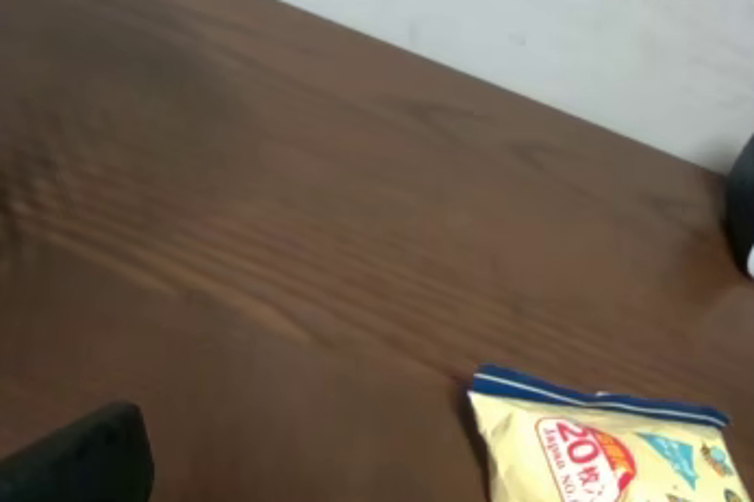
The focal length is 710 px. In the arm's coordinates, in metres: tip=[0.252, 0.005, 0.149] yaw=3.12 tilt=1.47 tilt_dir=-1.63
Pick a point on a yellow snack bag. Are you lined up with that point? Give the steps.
Yellow snack bag: at (620, 498)
Going straight down, the gripper lands: below the image
Offset right in the image ≈ 0.105 m
Offset up in the image ≈ 0.096 m
Image right, in the arm's axes = (cos(yaw), sin(yaw)) = (cos(3.12), sin(3.12)) = (-1.000, 0.022)
Image up, in the arm's axes = (-sin(yaw), cos(yaw)) = (-0.022, -1.000)
Move = offset right × image right + offset up × image up = 0.105 × (-1.000, 0.022) + 0.096 × (-0.022, -1.000) = (-0.107, -0.094) m
New position = tip + move = (0.252, 0.005) + (-0.107, -0.094) = (0.145, -0.089) m
Distance to move = √((-0.107)² + (-0.094)²) = 0.142 m
Lined up (within 0.02 m)? 0.142 ≥ 0.02, so no
